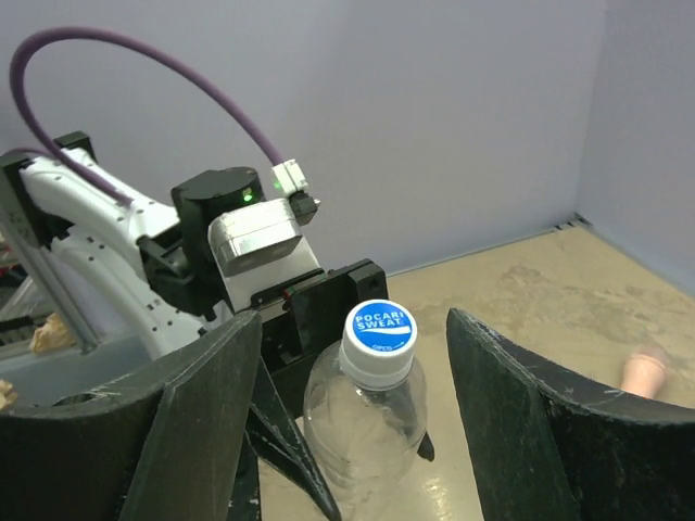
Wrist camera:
Taking the point where the gripper's fingers meet when closed as the origin, give the x, y, z location of the bottle in inches along the camera axes, x right, y down, z forward. -> [0.2, 1.8, 1.5]
